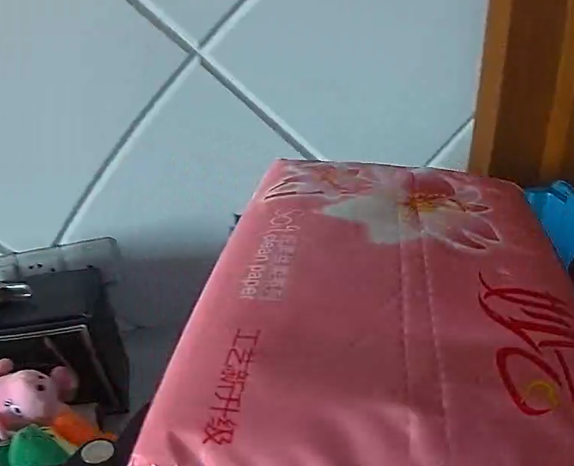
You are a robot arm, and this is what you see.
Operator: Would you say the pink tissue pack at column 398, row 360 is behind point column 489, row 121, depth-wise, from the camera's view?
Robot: No.
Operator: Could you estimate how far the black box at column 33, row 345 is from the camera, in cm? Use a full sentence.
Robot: The black box at column 33, row 345 lies at roughly 55.3 cm from the camera.
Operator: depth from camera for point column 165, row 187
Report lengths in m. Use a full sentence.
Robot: From the viewpoint of this photo, point column 165, row 187 is 0.691 m away.
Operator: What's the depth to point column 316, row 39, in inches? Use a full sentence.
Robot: The estimated depth of point column 316, row 39 from the camera is 24.3 in.
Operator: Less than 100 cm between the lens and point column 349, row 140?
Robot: Yes.
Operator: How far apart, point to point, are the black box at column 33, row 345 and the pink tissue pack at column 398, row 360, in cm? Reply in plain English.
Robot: Straight-line distance, the black box at column 33, row 345 to the pink tissue pack at column 398, row 360: 60.8 cm.
